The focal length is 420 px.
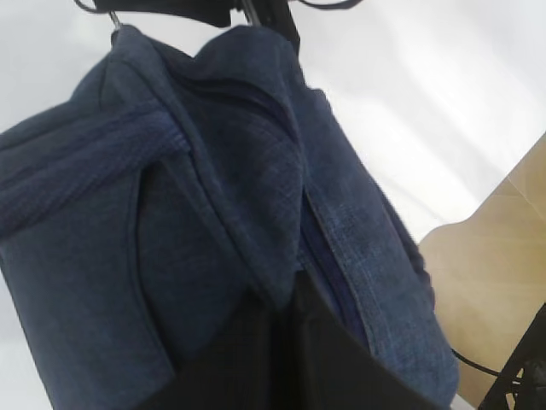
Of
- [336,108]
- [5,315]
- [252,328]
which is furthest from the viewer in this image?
[336,108]

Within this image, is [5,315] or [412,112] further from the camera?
[412,112]

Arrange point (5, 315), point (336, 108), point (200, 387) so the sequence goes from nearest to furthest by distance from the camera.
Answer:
point (200, 387)
point (5, 315)
point (336, 108)

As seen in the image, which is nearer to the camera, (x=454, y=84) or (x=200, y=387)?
(x=200, y=387)

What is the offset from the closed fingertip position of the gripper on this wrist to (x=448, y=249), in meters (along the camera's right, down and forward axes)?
(0.517, 0.142, 1.131)

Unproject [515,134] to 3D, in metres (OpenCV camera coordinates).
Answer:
(0.321, -0.075, 0.562)

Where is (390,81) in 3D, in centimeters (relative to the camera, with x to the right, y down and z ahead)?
(15.0, -14.0, 53.9)

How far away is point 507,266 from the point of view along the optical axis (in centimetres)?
129.5

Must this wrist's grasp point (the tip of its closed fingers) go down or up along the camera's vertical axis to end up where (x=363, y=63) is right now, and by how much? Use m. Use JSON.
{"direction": "up", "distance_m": 0.194}

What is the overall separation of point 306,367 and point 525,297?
1.459 m

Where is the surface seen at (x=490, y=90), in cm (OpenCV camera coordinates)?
(29.1, -13.5, 56.6)

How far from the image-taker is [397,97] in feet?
1.760

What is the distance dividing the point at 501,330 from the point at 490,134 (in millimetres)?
933

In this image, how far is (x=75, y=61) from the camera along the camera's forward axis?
0.455m

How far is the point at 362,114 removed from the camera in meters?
0.522

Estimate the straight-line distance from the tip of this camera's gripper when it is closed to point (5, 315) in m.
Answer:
0.393

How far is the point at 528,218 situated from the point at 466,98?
38.06 inches

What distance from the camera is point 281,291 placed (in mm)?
102

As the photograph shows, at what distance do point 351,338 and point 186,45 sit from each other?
1.480 feet

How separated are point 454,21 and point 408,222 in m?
0.289

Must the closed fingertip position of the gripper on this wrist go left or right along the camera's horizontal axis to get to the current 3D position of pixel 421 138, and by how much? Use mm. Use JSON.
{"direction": "right", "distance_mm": 184}

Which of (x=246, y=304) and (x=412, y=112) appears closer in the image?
(x=246, y=304)

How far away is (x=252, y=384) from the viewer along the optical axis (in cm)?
6.7

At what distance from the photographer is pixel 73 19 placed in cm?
46.0

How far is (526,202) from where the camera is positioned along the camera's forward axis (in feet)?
4.363

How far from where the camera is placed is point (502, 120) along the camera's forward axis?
22.10 inches

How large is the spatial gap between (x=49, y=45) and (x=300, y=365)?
0.485 metres
